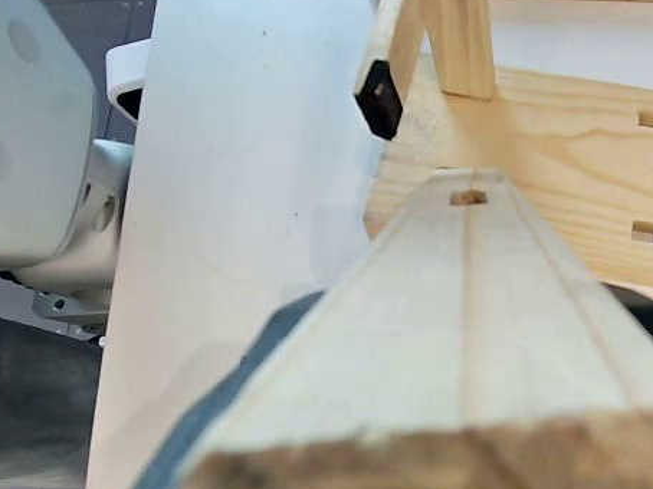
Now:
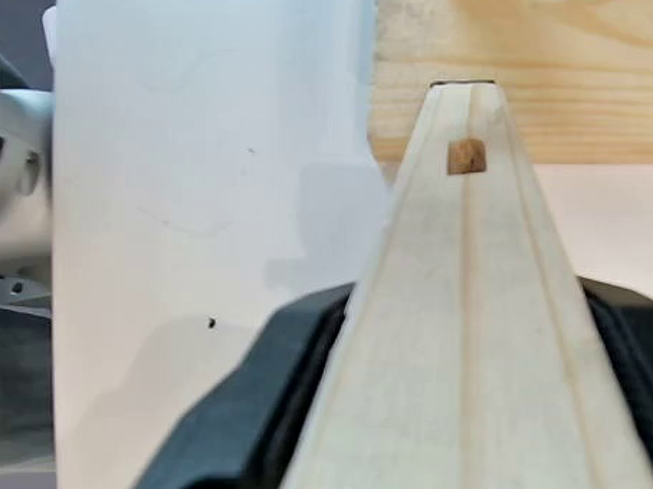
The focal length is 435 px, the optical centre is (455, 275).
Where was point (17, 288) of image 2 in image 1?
[59, 304]
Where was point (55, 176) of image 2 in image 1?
[125, 218]
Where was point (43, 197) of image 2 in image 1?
[113, 235]
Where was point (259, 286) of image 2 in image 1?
hidden
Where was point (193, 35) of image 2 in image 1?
[259, 113]
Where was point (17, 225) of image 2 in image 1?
[88, 256]
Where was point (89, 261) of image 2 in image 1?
[145, 293]
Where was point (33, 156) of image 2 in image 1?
[110, 199]
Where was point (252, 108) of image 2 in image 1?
[301, 178]
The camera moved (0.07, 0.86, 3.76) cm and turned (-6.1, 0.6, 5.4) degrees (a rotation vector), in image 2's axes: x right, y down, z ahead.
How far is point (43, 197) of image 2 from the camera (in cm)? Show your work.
Same point in image 1: (113, 235)
Lens distortion: small
Corrected for the turn = (113, 235) rotated by (6.1, -0.6, -5.4) degrees = (97, 221)
Disparity in x = 97 - 43 = 54 px
Pixels from centre = 97 - 455 = -358 px
Depth = (focal length * move right - pixels from centre * move ahead) / disparity = (435 * 0.07 - (-358) * 3.76) / 54 = (30.45 - (-1346.08)) / 54 = 1376.53 / 54 = 25.5 cm
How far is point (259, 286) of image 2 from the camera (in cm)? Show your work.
Same point in image 1: hidden, so can't triangulate
Estimated depth ≈ 23.8 cm
